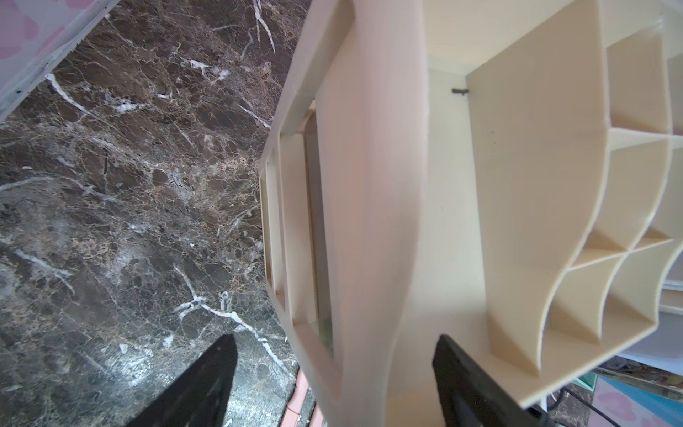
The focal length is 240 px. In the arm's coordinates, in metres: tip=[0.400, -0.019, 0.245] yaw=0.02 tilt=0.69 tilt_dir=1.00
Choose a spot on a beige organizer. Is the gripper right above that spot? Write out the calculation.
Beige organizer: at (480, 217)
Where the gripper would land: (295, 309)
Error right in the image ≈ 0.083 m
Error up in the image ≈ 0.050 m
Image right, in the arm's axes = (cos(yaw), sin(yaw)) = (cos(0.02), sin(0.02)) = (1.000, 0.020)
Image up, in the arm's axes = (-sin(yaw), cos(yaw)) = (-0.020, 1.000)
Move = error right × image right + error up × image up = 0.083 × (1.000, 0.020) + 0.050 × (-0.020, 1.000) = (0.082, 0.052) m
Target = tip + move = (0.400, -0.019) + (0.082, 0.052) = (0.482, 0.033) m
Distance to move = √(0.082² + 0.052²) = 0.097 m
Lined up (within 0.02 m)? 0.097 ≥ 0.02, so no
